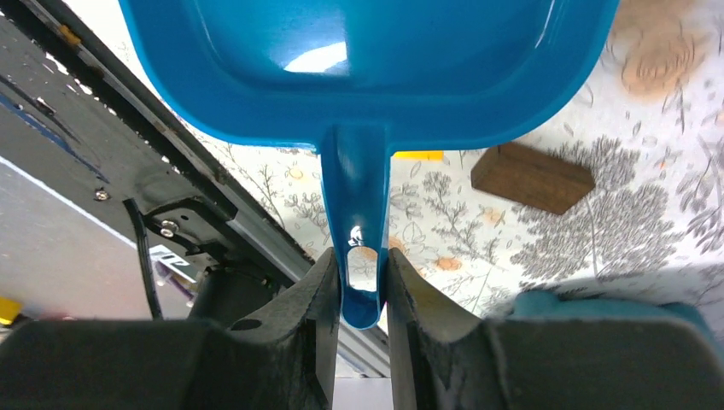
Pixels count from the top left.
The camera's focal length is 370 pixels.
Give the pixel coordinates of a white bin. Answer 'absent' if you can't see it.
absent
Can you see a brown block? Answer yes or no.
Yes
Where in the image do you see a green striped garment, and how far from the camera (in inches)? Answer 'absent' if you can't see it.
absent
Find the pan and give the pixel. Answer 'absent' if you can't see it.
x=367, y=51
